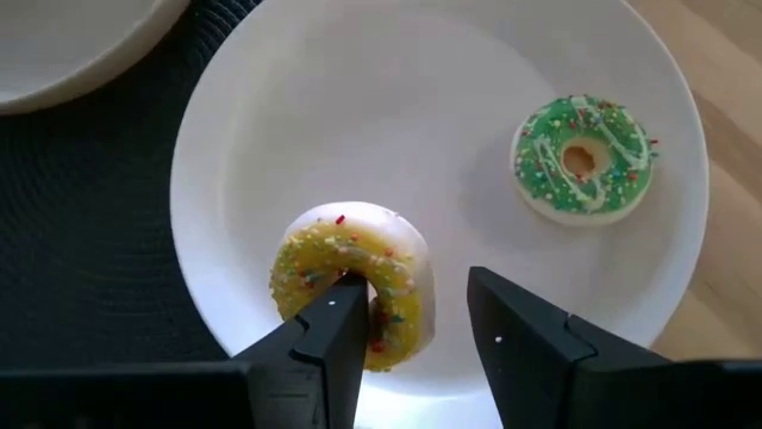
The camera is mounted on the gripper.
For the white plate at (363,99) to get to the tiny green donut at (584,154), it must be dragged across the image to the right.
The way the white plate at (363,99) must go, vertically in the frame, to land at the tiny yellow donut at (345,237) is down.
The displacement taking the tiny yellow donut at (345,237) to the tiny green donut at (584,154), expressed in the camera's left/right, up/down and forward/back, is 8.3 centimetres to the right, 2.8 centimetres up and 5.0 centimetres forward.
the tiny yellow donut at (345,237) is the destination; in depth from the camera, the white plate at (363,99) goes closer
